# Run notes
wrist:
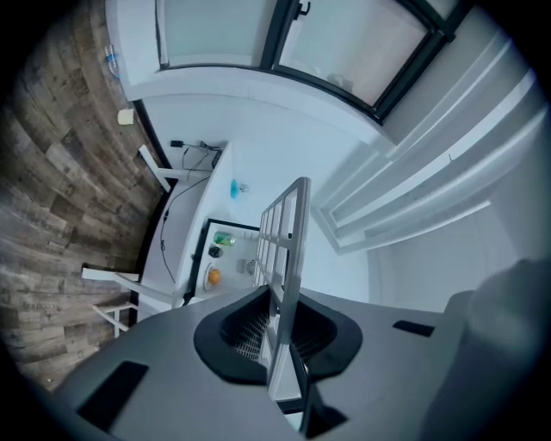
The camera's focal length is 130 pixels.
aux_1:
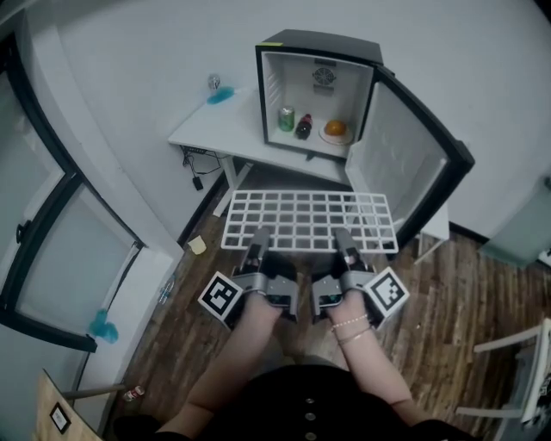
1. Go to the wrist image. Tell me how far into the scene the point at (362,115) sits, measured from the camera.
About 0.590 m.
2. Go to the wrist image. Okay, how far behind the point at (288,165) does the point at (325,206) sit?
About 0.492 m.
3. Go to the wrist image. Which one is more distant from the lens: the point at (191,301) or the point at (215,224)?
The point at (215,224).
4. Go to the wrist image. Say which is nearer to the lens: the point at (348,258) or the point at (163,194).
The point at (163,194).
